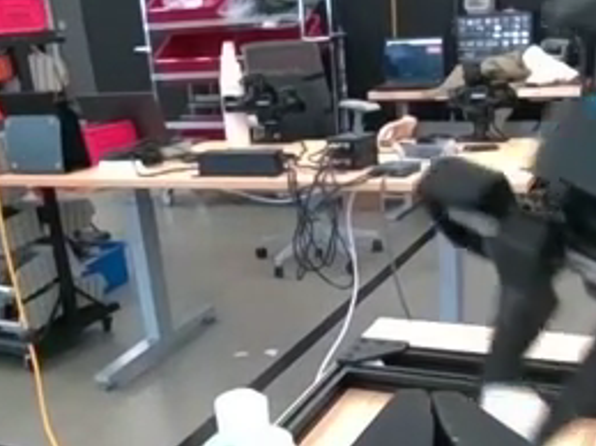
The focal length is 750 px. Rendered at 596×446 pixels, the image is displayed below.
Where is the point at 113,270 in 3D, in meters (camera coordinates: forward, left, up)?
(3.523, 0.841, -0.226)

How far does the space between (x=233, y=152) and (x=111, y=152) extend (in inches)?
23.15

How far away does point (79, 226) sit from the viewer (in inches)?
128.79

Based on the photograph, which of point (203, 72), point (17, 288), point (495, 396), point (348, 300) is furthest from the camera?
point (203, 72)

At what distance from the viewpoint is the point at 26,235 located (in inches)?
116.01

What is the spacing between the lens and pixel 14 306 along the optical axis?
2.955m

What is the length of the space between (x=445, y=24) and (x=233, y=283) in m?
2.121

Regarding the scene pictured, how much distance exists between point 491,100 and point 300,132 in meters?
0.727

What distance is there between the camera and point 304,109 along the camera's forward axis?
9.905 feet

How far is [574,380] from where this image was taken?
0.973ft

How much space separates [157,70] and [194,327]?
264.5 cm

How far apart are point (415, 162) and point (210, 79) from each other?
10.410 ft

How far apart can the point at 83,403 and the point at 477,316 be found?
1.548 m

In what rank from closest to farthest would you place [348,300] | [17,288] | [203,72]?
[17,288] → [348,300] → [203,72]

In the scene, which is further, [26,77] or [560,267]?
[26,77]

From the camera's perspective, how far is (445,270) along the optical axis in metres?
2.426

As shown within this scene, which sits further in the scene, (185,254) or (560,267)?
(185,254)

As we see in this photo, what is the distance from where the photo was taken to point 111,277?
3521 millimetres

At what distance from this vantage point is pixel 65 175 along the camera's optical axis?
8.503 ft

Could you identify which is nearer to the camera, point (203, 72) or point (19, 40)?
point (19, 40)

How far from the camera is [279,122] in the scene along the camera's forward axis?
2881 millimetres

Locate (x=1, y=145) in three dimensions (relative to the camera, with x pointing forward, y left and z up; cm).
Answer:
(270.8, 101.7, 25.7)

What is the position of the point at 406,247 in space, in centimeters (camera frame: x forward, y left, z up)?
(390.1, -57.5, -13.2)
